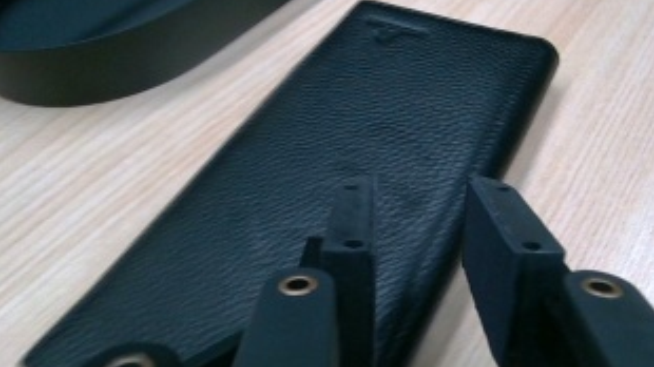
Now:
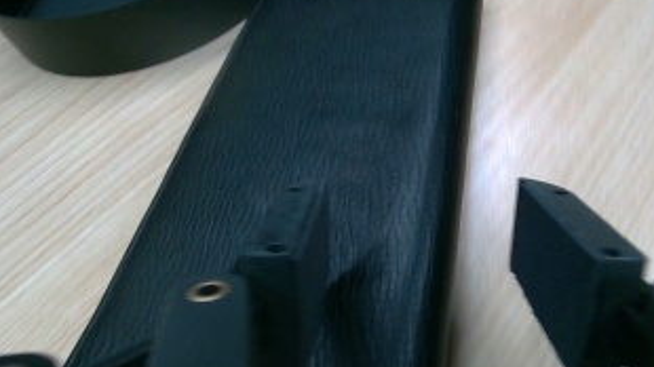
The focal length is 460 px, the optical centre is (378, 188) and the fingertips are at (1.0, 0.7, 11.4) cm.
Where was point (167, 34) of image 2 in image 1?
[137, 67]
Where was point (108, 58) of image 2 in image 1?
[73, 90]
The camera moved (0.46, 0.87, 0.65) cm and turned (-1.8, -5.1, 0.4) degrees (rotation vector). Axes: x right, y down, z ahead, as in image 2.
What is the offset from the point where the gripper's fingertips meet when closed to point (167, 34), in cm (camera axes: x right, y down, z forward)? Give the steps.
Same point in image 1: (137, 67)
Lens distortion: small
Corrected for the turn = (137, 67) rotated by (1.8, 5.1, -0.4) degrees = (184, 58)
Shift in y = 58 - 34 = 24 px
Pixels from centre = 58 - 188 = -130 px
Depth = (focal length · move down - pixels from centre · move ahead) / shift = (460 · 0.87 - (-130) · 0.65) / 24 = (400.2 - (-84.5)) / 24 = 484.7 / 24 = 20.2 cm
Right of the camera = (x - centre x) · depth / focal length = (167 - 378) · 20.2 / 460 = -9.3 cm
Down from the camera = (y - centre y) · depth / focal length = (34 - 188) · 20.2 / 460 = -6.8 cm
From the fingertips = (right, down, depth) - fingertips = (-9.3, -6.8, 20.2) - (1.0, 0.7, 11.4) = (-10.3, -7.5, 8.8) cm
Would closing now pinch that exact spot? no
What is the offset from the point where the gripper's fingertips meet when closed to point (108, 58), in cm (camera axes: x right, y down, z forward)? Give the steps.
Same point in image 1: (73, 90)
Lens distortion: small
Corrected for the turn = (73, 90) rotated by (1.8, 5.1, -0.4) degrees = (126, 82)
Shift in y = 82 - 58 = 24 px
Pixels from centre = 82 - 188 = -106 px
Depth = (focal length · move down - pixels from centre · move ahead) / shift = (460 · 0.87 - (-106) · 0.65) / 24 = (400.2 - (-68.9)) / 24 = 469.1 / 24 = 19.5 cm
Right of the camera ≈ -11.6 cm
Down from the camera ≈ -5.6 cm
From the fingertips = (right, down, depth) - fingertips = (-11.6, -5.6, 19.5) - (1.0, 0.7, 11.4) = (-12.6, -6.3, 8.1) cm
Would closing now pinch that exact spot? no
